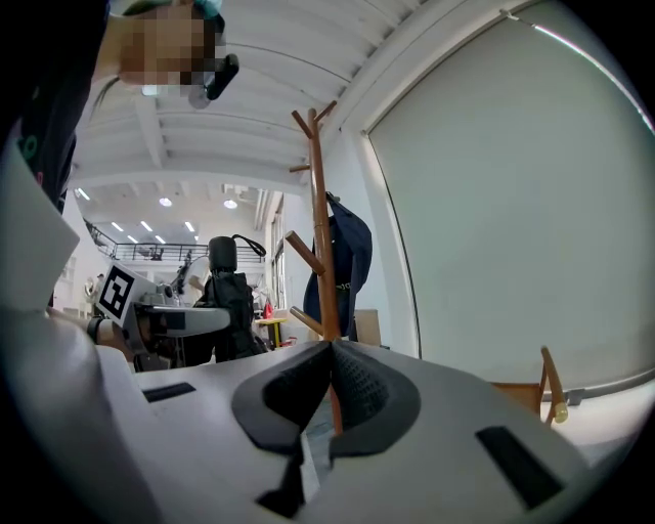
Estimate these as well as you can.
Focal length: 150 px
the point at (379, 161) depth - 1212 mm.
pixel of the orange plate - Orange plate not visible.
